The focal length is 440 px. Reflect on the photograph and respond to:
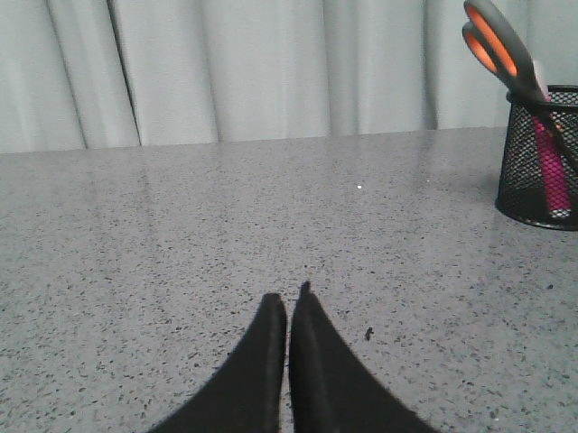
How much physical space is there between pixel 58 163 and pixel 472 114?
558mm

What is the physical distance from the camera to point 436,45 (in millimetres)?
609

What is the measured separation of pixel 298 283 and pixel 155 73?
404 millimetres

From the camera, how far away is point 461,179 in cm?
45.5

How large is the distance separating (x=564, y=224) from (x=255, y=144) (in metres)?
0.378

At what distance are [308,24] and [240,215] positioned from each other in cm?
29.7

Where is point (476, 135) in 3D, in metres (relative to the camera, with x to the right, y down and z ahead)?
(0.250, -0.084, 0.600)

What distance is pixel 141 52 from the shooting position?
1.864ft

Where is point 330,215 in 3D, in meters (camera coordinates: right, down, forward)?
(0.035, 0.014, 0.387)

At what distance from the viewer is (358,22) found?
581 mm

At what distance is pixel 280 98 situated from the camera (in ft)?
1.998

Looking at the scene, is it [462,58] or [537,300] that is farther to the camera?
[462,58]

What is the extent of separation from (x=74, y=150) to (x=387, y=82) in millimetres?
439

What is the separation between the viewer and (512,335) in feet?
0.780

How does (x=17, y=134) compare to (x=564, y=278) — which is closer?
(x=564, y=278)

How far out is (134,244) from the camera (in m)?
0.350

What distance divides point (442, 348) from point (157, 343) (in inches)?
5.94

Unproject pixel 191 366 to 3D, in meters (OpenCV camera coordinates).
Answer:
(-0.050, 0.085, 0.227)

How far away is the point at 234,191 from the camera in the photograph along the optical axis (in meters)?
0.448

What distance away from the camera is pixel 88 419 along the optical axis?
201 millimetres

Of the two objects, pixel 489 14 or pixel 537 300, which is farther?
pixel 489 14

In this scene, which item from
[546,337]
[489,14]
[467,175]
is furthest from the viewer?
[467,175]

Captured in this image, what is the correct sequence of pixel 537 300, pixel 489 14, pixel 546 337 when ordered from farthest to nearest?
1. pixel 489 14
2. pixel 537 300
3. pixel 546 337
